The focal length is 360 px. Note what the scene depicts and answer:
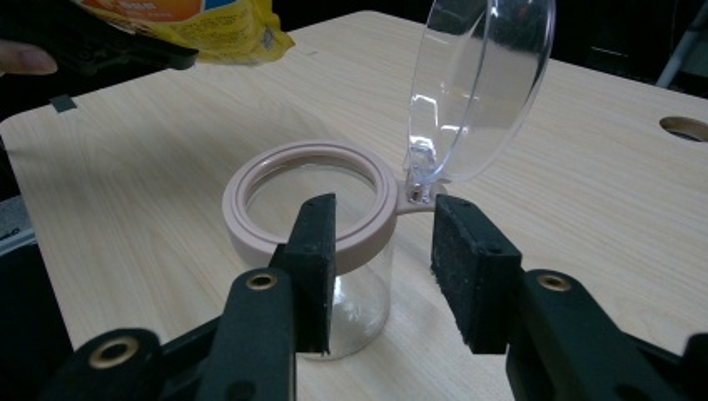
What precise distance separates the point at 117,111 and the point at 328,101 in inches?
9.87

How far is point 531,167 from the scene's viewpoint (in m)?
0.32

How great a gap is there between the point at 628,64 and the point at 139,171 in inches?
76.25

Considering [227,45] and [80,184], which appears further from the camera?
[80,184]

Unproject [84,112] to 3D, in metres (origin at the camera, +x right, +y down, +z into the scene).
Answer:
(-0.319, -0.106, 0.428)

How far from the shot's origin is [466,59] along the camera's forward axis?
0.496 ft

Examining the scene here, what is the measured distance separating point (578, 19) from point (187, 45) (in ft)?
6.04

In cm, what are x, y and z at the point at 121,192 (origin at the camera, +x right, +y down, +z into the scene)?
(-20.3, -0.8, 31.6)

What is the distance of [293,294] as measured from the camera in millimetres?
73

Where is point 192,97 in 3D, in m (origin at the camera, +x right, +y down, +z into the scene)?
(-0.197, -0.128, 0.446)

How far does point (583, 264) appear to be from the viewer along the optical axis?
0.24 metres

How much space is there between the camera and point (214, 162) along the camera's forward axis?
0.34m

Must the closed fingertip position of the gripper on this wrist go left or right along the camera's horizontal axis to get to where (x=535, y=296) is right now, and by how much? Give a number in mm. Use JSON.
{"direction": "right", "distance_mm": 24}

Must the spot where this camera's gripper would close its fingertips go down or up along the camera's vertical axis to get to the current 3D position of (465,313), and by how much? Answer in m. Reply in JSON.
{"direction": "down", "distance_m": 0.017}

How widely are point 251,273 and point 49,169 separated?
389 mm

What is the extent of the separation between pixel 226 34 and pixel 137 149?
209 mm

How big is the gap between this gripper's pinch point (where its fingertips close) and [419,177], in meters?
0.05

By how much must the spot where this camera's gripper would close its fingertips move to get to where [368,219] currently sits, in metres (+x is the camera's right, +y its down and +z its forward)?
(-0.003, -0.001, 0.036)

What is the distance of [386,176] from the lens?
169 millimetres

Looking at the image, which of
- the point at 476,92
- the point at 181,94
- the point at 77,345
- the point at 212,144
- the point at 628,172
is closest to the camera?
the point at 476,92

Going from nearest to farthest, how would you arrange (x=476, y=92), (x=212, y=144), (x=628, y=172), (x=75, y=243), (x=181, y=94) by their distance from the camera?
(x=476, y=92), (x=75, y=243), (x=628, y=172), (x=212, y=144), (x=181, y=94)

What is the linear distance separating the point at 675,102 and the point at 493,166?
25.7cm

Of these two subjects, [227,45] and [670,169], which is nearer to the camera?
[227,45]

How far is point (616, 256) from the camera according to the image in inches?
9.76

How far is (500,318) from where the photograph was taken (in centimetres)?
7.6

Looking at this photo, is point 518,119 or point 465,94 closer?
point 518,119

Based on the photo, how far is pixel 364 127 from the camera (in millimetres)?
380
